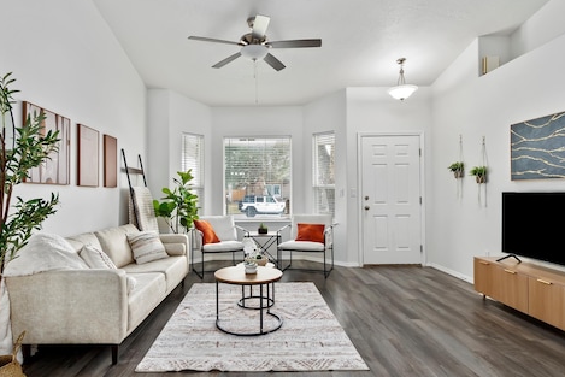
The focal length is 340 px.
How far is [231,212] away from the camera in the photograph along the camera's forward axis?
630 centimetres

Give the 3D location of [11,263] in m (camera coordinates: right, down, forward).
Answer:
(-1.83, 0.50, 2.16)

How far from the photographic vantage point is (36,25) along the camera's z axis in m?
2.65

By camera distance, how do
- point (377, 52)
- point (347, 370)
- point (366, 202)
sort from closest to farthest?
point (347, 370) < point (377, 52) < point (366, 202)

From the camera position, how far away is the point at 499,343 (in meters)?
2.85

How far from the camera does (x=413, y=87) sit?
4.82 meters

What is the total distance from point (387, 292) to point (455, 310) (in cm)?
79

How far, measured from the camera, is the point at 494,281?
373cm

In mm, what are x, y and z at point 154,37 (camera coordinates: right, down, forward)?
(-1581, -1851, 4107)

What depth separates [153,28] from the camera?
12.9ft

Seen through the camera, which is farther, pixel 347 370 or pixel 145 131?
pixel 145 131

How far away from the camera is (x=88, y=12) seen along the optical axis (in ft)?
11.4

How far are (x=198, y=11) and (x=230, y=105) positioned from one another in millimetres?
2716

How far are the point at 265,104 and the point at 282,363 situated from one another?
4.78 metres

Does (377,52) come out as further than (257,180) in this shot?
No

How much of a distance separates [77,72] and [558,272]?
4.97 m

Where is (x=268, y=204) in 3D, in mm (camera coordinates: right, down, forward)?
(-289, 287, 6278)

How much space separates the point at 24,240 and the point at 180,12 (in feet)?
9.44

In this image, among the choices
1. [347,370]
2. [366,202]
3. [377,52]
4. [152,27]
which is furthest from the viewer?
[366,202]

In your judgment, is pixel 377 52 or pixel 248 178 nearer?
pixel 377 52

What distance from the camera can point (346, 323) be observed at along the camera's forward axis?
126 inches

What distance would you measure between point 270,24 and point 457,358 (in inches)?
141

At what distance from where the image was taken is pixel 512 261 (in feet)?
12.6
